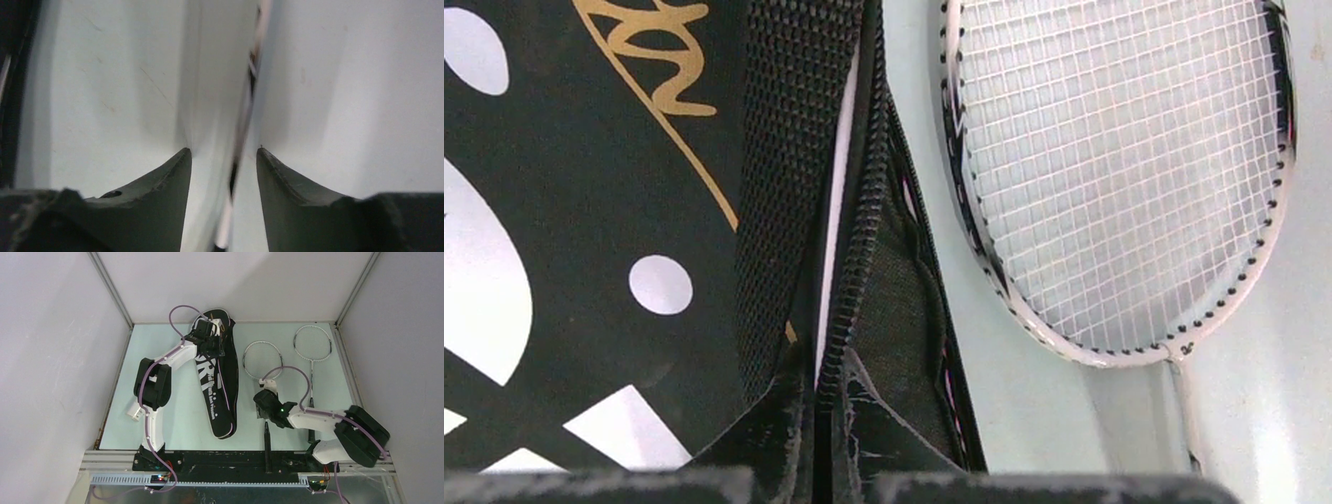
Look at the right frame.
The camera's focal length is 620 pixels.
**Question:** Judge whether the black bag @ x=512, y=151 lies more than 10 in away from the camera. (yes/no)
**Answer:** no

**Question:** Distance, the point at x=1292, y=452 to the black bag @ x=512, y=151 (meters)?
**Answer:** It comes to 0.430 m.

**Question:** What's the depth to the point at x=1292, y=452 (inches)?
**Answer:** Its depth is about 14.8 in.

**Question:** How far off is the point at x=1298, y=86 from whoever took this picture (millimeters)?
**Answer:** The camera is 339 mm from the point at x=1298, y=86.

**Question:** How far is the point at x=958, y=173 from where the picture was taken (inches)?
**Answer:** Somewhere near 9.8 in.

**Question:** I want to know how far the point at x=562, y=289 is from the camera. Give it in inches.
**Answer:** Around 7.1 in.

